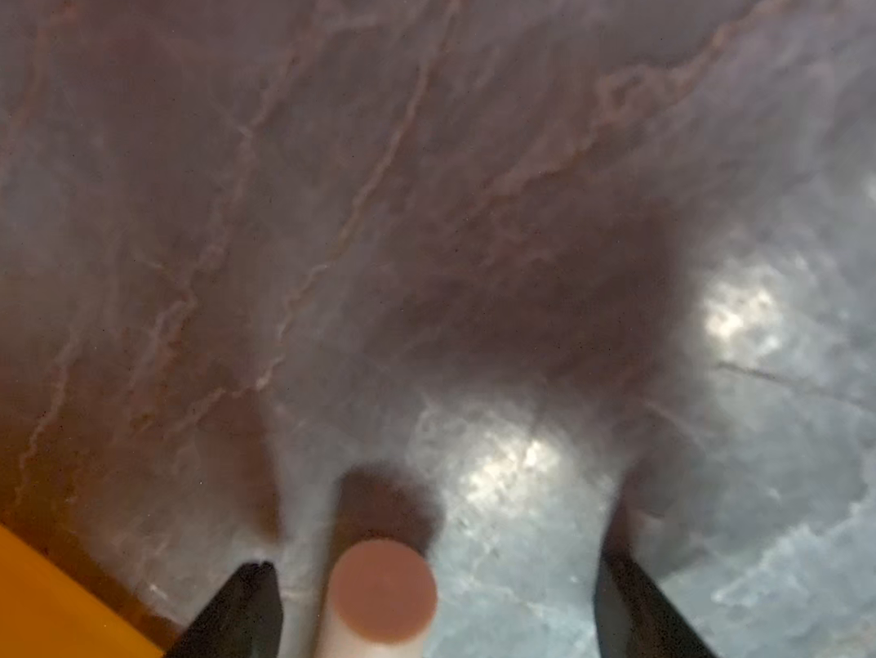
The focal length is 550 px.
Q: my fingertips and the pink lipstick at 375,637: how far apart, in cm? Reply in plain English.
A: Straight-line range from the fingertips to the pink lipstick at 375,637: 1.4 centimetres.
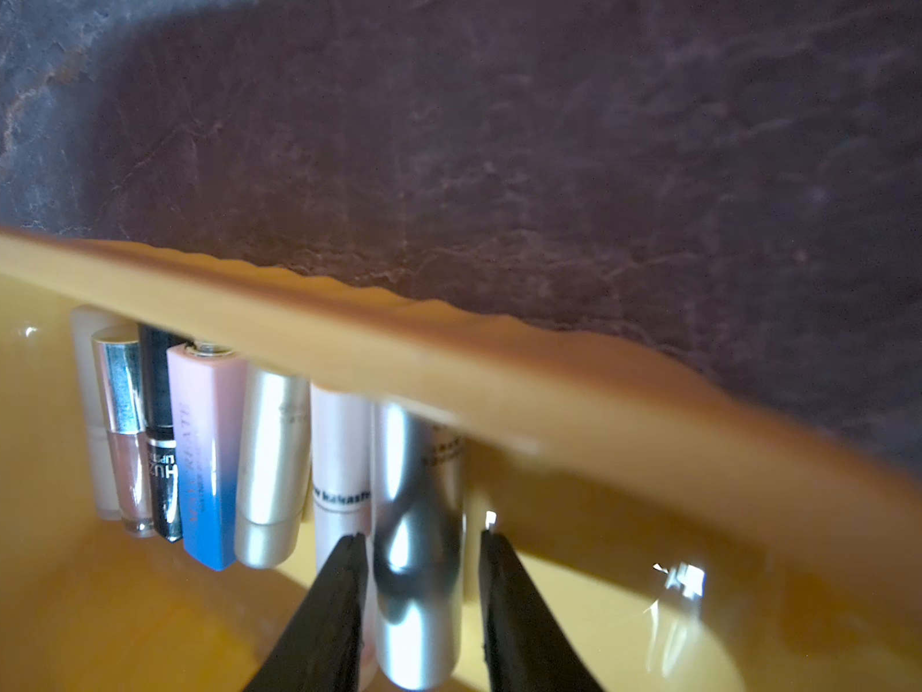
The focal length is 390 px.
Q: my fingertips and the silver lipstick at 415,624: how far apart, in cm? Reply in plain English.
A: Straight-line range from the fingertips to the silver lipstick at 415,624: 1.3 centimetres.
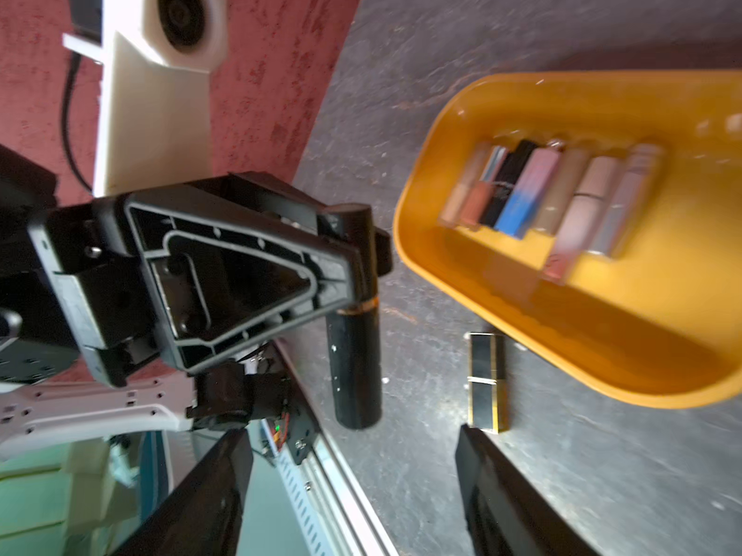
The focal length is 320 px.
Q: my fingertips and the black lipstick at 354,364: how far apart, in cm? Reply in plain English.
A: Straight-line range from the fingertips to the black lipstick at 354,364: 2.6 centimetres.
